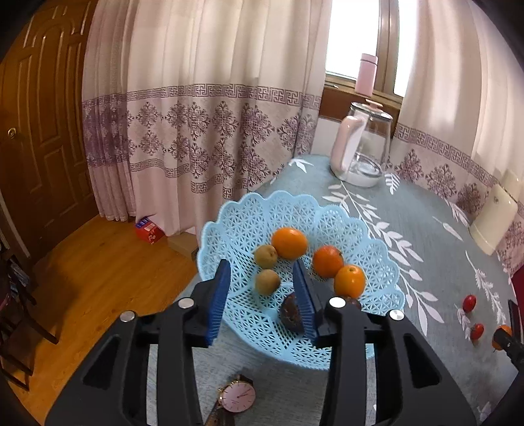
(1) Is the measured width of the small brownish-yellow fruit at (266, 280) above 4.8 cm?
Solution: No
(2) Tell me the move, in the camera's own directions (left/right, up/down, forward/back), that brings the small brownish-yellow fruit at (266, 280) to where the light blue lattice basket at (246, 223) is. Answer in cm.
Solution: 2.2 cm to the left; 5.2 cm up; 5.2 cm forward
